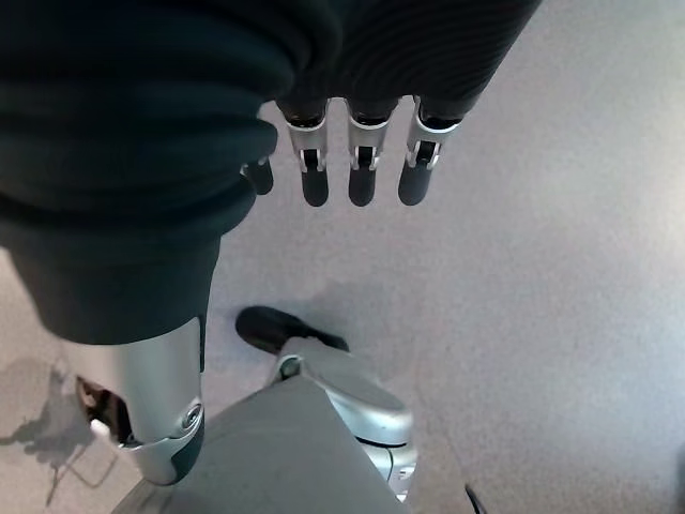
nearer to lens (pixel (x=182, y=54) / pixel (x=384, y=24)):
pixel (x=182, y=54)
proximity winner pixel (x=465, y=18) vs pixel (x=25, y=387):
pixel (x=465, y=18)
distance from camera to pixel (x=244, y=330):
21.9 in
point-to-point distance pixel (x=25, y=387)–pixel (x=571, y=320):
36.3 in
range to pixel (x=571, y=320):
23.0 in
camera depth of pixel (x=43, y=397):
21.9 in
